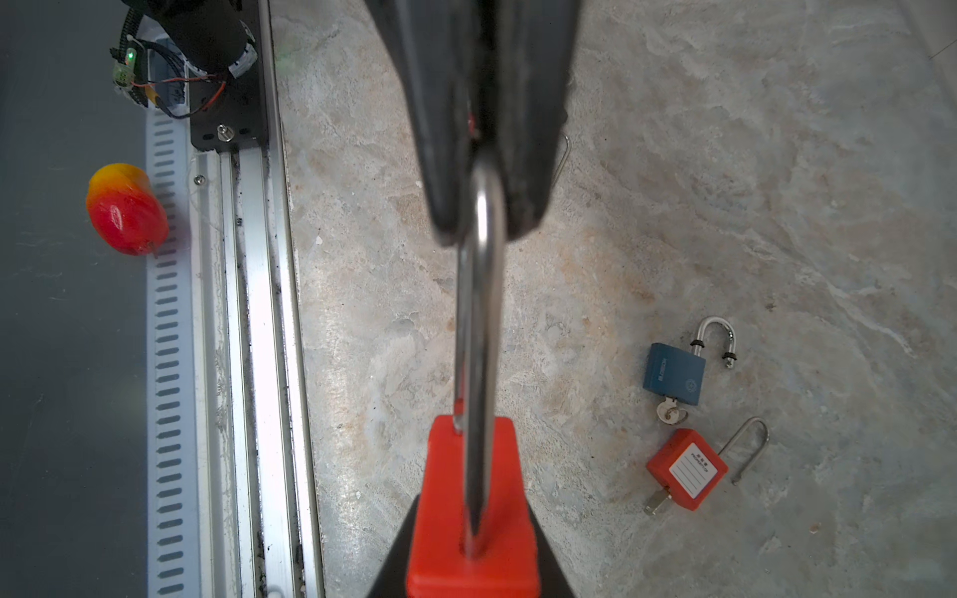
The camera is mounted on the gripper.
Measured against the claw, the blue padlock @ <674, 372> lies right.
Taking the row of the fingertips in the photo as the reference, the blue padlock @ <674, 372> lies above it.
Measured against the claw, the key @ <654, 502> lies right.
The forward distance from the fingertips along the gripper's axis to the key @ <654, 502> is 4.7 in.
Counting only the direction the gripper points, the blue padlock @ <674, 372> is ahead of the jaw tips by 6.9 in.
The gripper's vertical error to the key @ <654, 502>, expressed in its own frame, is 6.2 in down.
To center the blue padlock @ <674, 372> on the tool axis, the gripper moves 7.3 in to the right and 3.0 in down.
